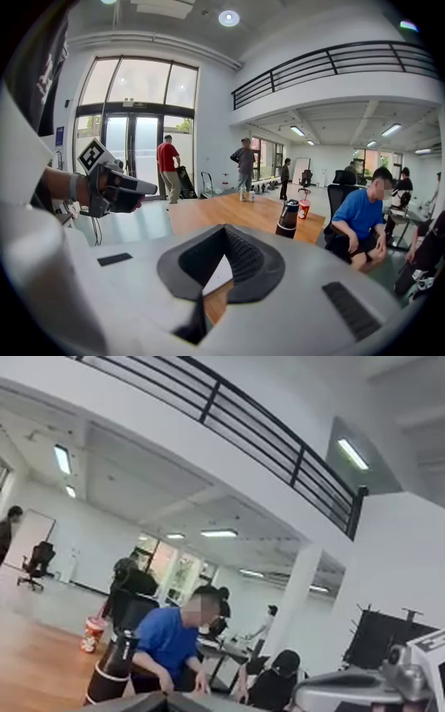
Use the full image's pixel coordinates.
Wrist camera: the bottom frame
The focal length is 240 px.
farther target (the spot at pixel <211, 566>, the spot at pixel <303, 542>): The spot at pixel <211, 566>
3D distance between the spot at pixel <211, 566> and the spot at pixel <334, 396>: 4.4m
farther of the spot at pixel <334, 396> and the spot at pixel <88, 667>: The spot at pixel <334, 396>
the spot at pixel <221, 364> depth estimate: 3.1m
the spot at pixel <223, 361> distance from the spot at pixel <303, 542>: 2.7m
